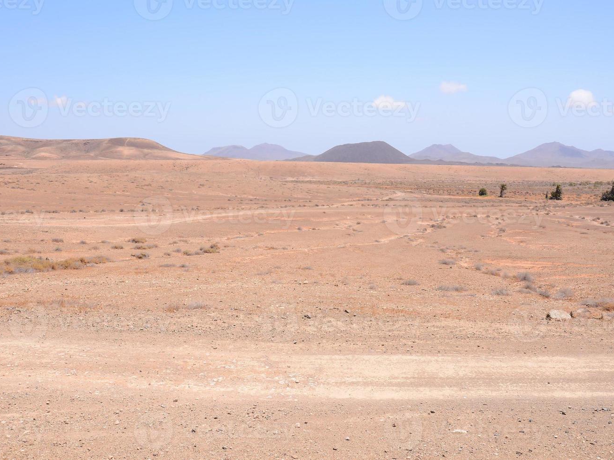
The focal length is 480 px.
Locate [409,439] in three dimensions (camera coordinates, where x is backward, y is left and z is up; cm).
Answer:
(-598, -128, -261)

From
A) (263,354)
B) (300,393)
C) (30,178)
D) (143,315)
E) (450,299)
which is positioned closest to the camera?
(300,393)

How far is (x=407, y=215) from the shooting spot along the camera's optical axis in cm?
4528

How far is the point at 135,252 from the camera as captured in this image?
77.3 feet

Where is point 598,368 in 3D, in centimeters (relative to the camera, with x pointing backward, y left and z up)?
(-810, -492, -235)

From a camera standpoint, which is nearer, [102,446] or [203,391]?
[102,446]

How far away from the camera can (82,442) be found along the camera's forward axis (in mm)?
5805

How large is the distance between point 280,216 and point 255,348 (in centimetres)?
3355

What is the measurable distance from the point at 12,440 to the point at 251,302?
23.0ft

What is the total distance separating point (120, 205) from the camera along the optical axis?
47.1 metres

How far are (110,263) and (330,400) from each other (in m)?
15.6

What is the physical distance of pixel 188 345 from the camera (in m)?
9.09

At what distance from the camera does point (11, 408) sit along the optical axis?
6.53 m

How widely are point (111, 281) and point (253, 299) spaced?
5.24 m

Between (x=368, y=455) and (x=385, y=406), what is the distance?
1.17 metres

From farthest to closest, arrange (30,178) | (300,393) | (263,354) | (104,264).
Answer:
(30,178)
(104,264)
(263,354)
(300,393)

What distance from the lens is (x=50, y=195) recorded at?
164ft

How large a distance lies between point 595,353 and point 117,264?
17.1m

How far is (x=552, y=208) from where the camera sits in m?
51.5

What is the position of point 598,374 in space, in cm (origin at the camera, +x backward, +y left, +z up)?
(-786, -478, -237)

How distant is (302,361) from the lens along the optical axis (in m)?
8.38

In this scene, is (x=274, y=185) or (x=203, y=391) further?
(x=274, y=185)

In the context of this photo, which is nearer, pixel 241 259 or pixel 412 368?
pixel 412 368
